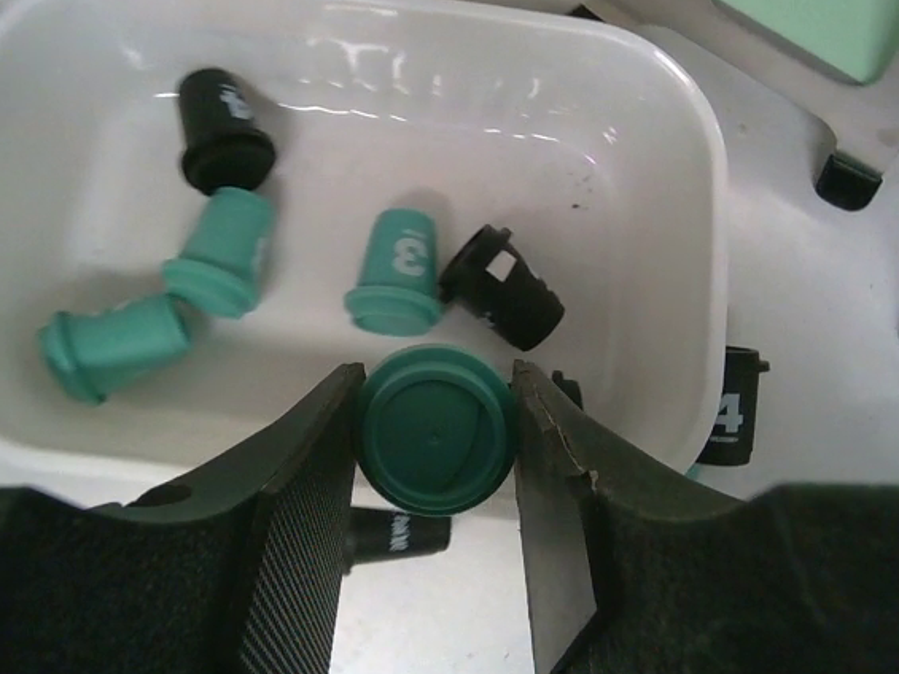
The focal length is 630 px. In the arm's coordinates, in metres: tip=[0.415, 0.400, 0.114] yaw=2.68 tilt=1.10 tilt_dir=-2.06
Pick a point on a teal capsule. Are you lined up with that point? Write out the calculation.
Teal capsule: at (436, 428)
Spot straight below the gripper: (413, 383)
Offset right in the image ≈ 0.004 m
Offset up in the image ≈ -0.011 m
Image right, in the arm's axes = (cos(yaw), sin(yaw)) = (cos(2.68), sin(2.68)) = (-0.895, 0.445)
Image up, in the arm's axes = (-sin(yaw), cos(yaw)) = (-0.445, -0.895)
Move = offset right × image right + offset up × image up = 0.004 × (-0.895, 0.445) + (-0.011) × (-0.445, -0.895) = (0.001, 0.012) m
Goal = tip + move = (0.415, 0.400) + (0.001, 0.012) = (0.416, 0.412) m
Distance to move = √(0.001² + 0.012²) = 0.012 m
Lined up (within 0.02 m)? 0.012 < 0.02, so yes
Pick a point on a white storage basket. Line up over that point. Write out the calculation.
White storage basket: at (688, 193)
Spot straight below the gripper: (413, 383)
Offset right in the image ≈ 0.096 m
Offset up in the image ≈ 0.071 m
Image right, in the arm's axes = (cos(yaw), sin(yaw)) = (cos(2.68), sin(2.68)) = (-0.895, 0.445)
Image up, in the arm's axes = (-sin(yaw), cos(yaw)) = (-0.445, -0.895)
Move = offset right × image right + offset up × image up = 0.096 × (-0.895, 0.445) + 0.071 × (-0.445, -0.895) = (-0.118, -0.021) m
Goal = tip + move = (0.415, 0.400) + (-0.118, -0.021) = (0.297, 0.379) m
Distance to move = √((-0.118)² + (-0.021)²) = 0.120 m
Already lined up (within 0.02 m)? 0.120 ≥ 0.02, so no
